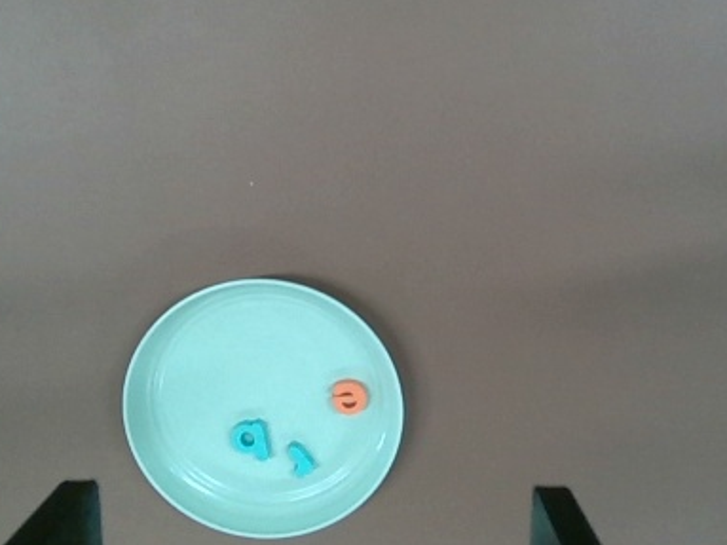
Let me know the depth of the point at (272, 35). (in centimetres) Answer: 47.8
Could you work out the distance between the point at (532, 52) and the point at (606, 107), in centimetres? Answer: 6.3
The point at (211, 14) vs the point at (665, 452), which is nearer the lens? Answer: point at (211, 14)
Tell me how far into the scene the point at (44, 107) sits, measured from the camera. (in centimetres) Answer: 49.4
